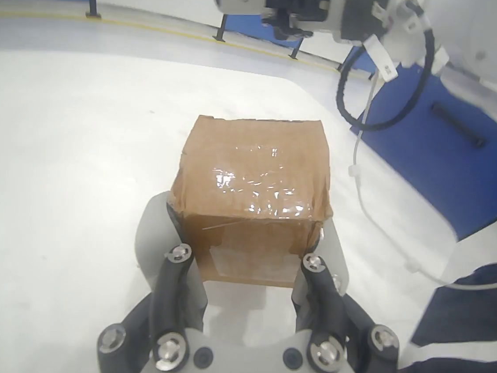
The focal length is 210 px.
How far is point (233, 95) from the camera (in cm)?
42.6
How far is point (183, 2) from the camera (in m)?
2.27
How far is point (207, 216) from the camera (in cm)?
9.2
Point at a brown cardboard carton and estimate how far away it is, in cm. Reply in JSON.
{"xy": [249, 195], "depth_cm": 9.6}
